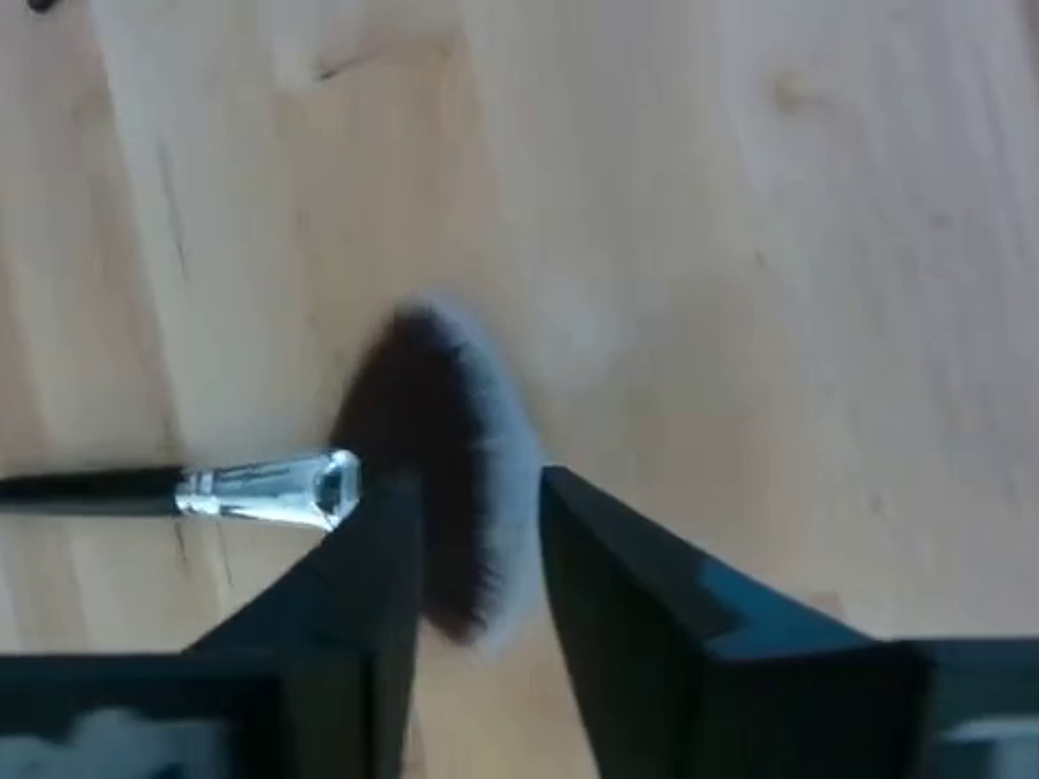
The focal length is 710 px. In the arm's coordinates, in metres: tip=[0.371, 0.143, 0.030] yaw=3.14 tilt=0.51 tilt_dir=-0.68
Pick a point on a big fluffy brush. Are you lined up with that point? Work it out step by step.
Big fluffy brush: at (431, 423)
Spot straight below the gripper: (550, 467)
Offset right in the picture ≈ -0.025 m
Offset up in the picture ≈ 0.008 m
Picture right, in the arm's axes = (cos(yaw), sin(yaw)) = (cos(3.14), sin(3.14)) = (-1.000, 0.002)
Picture up, in the arm's axes = (-sin(yaw), cos(yaw)) = (-0.002, -1.000)
Move = offset right × picture right + offset up × picture up = -0.025 × (-1.000, 0.002) + 0.008 × (-0.002, -1.000) = (0.025, -0.008) m
New position = tip + move = (0.371, 0.143) + (0.025, -0.008) = (0.396, 0.135) m
Distance to move = √(0.025² + (-0.008)²) = 0.026 m
Lined up (within 0.02 m)? 0.026 ≥ 0.02, so no
